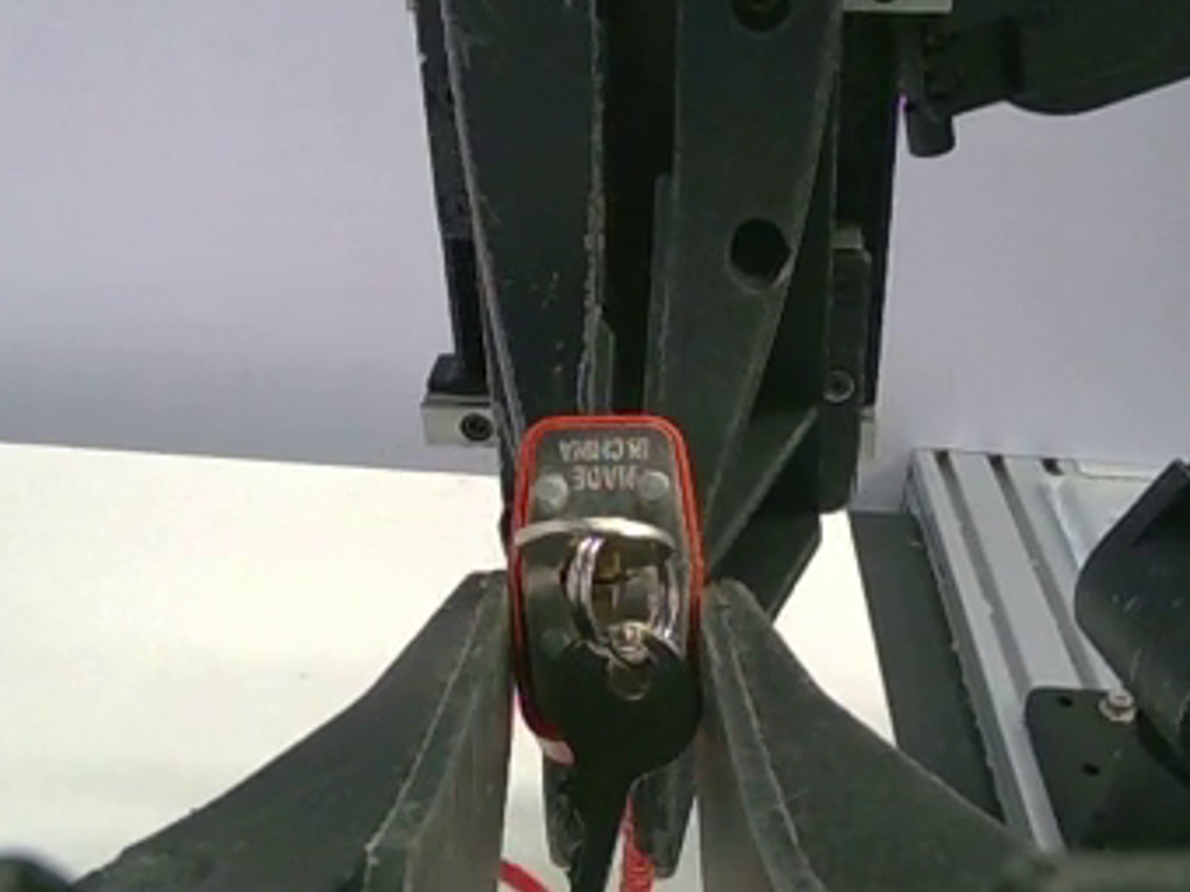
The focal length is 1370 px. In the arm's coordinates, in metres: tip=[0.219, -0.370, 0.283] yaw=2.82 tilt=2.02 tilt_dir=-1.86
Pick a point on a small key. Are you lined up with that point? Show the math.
Small key: pixel (621, 715)
Spot straight below the gripper: (599, 603)
Gap right in the image ≈ 0.002 m
Gap up in the image ≈ -0.026 m
Image right, in the arm's axes = (cos(yaw), sin(yaw)) = (cos(2.82), sin(2.82)) = (-0.949, 0.316)
Image up, in the arm's axes = (-sin(yaw), cos(yaw)) = (-0.316, -0.949)
Move = gap right · image right + gap up · image up = 0.002 · (-0.949, 0.316) + (-0.026) · (-0.316, -0.949) = (0.006, 0.025) m
Target = tip + move = (0.219, -0.370) + (0.006, 0.025) = (0.225, -0.345) m
Distance to move = √(0.006² + 0.025²) = 0.026 m
Lined up (within 0.02 m)? 0.026 ≥ 0.02, so no
